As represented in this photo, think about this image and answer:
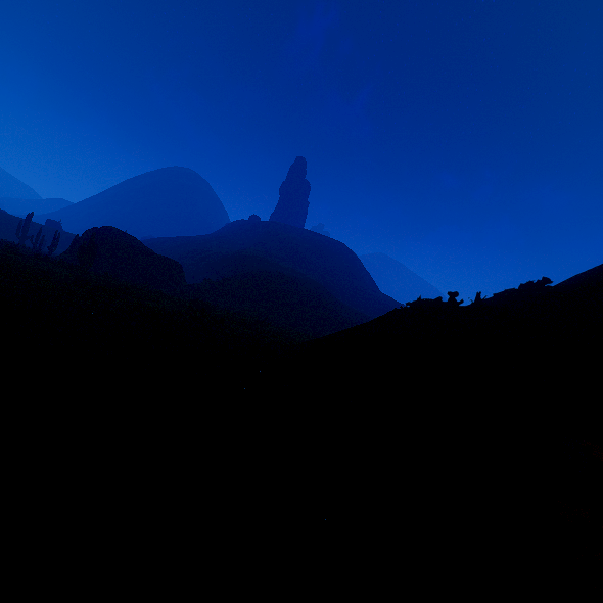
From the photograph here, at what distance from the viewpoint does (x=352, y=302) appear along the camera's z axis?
2537 inches

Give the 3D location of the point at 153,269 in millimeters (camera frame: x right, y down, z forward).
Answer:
(-15166, -3307, 33472)

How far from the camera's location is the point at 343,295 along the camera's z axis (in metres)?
64.4

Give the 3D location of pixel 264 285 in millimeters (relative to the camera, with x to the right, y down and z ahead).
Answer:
(-4587, -1950, 40206)

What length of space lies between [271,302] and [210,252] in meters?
29.1

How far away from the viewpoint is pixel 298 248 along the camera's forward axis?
7289 centimetres

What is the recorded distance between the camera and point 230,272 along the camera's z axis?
45903mm

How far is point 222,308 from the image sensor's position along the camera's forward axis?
2856 cm

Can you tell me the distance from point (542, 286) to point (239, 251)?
170 feet

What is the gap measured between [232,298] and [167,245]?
47.6m

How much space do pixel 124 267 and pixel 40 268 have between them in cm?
1658

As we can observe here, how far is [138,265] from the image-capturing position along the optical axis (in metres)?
32.8

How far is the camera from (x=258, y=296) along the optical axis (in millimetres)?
37779

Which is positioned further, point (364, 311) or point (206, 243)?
point (206, 243)

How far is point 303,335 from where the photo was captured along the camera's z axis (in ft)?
77.7

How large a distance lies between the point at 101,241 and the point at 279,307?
19.3 metres

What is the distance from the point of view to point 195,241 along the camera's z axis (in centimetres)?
7579

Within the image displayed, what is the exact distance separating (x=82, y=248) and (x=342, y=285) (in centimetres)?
5089

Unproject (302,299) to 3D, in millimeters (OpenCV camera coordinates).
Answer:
(70, -198, 42095)
